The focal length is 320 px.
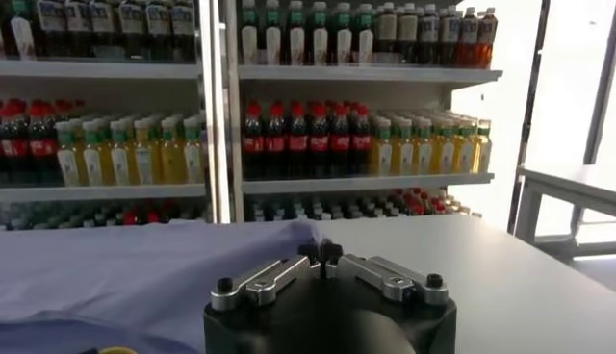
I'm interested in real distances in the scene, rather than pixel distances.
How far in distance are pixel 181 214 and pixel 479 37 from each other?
3.887 ft

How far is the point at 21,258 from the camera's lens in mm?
384

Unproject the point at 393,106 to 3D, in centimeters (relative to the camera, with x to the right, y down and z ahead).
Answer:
(35.1, -32.1, 137.7)

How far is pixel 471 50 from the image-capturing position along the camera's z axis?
105.2 cm

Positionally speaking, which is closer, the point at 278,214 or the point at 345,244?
the point at 345,244

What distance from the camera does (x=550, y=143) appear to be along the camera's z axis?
1773mm

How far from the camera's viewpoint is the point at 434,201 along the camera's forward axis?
1161 millimetres

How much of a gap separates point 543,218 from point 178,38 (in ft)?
7.41

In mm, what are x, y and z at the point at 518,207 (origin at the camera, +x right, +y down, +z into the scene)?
(675, 87, 1036)

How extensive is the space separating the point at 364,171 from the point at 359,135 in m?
0.13

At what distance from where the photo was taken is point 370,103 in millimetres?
1358

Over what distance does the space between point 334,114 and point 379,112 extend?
13.19 inches

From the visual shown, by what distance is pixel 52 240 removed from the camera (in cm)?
42.8

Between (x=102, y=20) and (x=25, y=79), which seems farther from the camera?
(x=25, y=79)

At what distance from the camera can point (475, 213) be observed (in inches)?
44.94

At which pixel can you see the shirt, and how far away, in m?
(115, 270), 0.357 m

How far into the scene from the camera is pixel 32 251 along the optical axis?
0.40 metres

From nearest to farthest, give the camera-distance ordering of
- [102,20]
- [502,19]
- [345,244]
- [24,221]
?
[345,244] < [102,20] < [24,221] < [502,19]
